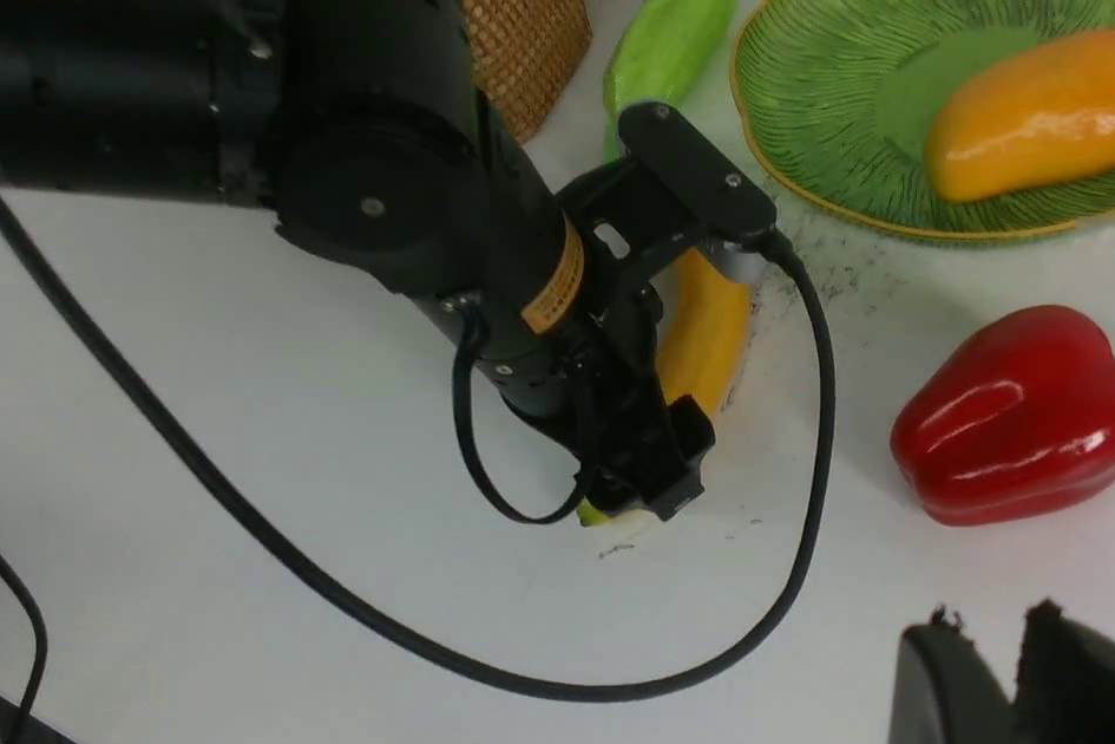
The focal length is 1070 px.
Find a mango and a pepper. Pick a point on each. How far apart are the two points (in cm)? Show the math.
Mango: at (1057, 113), depth ≈ 47.5 cm
Pepper: at (1025, 426), depth ≈ 39.9 cm
Offset in the image plane ≈ 14.7 cm
Depth offset = 47.5 − 39.9 = 7.6 cm
Straight-line distance = √(offset in the image plane² + depth offset²) = √(14.7² + 7.6²) = 16.5 cm
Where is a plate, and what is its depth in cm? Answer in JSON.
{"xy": [847, 66], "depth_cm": 59.8}
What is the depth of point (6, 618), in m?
0.555
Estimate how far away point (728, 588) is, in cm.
46.1
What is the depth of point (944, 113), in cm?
50.4
